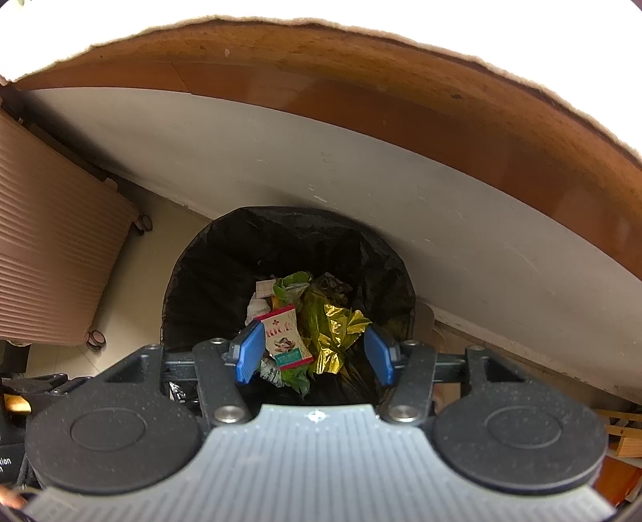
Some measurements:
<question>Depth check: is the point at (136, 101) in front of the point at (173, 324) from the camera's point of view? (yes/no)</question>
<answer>Yes.</answer>
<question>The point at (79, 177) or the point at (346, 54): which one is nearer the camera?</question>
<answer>The point at (346, 54).</answer>
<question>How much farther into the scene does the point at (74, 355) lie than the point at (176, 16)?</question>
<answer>Roughly 711 mm.</answer>
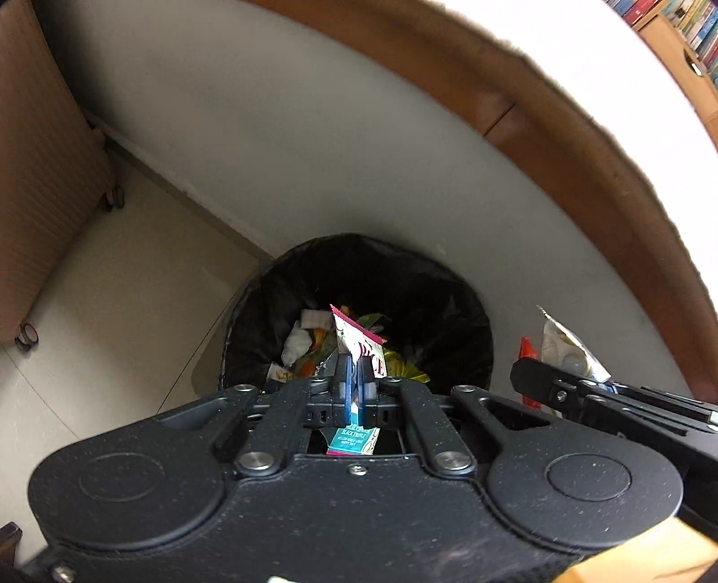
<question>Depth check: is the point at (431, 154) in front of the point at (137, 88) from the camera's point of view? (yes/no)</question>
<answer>Yes.</answer>
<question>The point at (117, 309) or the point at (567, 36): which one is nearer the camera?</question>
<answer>The point at (567, 36).</answer>
